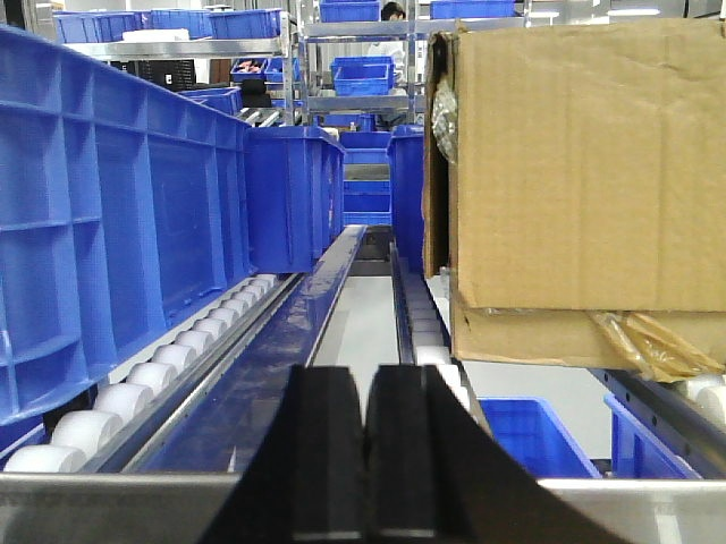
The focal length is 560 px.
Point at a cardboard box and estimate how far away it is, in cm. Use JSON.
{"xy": [579, 183], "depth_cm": 31.4}
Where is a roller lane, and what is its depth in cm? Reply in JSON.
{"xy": [171, 375], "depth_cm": 34.0}
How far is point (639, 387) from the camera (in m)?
0.353
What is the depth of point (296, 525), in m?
0.068
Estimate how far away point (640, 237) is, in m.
0.313
